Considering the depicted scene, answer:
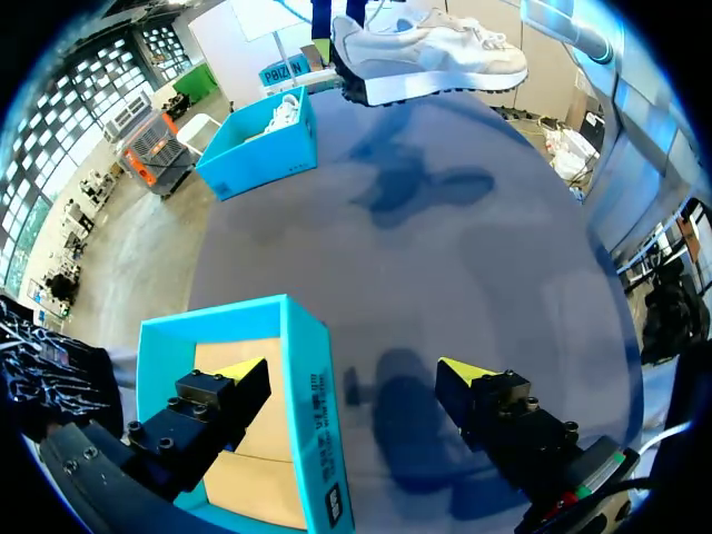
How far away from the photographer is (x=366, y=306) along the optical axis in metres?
0.36

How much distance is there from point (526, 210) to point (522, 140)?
0.32 m

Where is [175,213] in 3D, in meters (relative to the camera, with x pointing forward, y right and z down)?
(2.122, -2.105, -0.702)

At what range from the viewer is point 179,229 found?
1.93m

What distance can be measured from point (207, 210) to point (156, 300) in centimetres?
99.7

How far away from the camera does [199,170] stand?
1.542 ft

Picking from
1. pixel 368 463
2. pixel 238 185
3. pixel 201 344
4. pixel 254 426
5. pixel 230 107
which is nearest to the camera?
pixel 368 463

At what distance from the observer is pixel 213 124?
165.3 cm

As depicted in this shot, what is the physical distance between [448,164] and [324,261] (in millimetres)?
366

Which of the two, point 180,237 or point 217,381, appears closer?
point 217,381

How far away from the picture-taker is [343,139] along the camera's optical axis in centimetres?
59.8

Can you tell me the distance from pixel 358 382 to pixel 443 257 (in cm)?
24.1

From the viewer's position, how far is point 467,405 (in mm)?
74

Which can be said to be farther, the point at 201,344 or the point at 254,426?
the point at 201,344

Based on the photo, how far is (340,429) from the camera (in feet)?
0.93

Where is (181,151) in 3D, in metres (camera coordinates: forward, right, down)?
(2.270, -2.365, -1.661)

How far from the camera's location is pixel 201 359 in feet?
1.20

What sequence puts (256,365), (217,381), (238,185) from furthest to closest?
(238,185) → (256,365) → (217,381)

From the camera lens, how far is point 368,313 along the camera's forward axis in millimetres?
359

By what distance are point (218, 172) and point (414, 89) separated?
51.8cm

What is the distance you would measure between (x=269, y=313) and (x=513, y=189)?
1.746 feet

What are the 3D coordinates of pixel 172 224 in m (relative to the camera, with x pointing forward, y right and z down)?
(2.021, -2.023, -0.542)

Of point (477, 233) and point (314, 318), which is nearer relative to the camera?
point (314, 318)
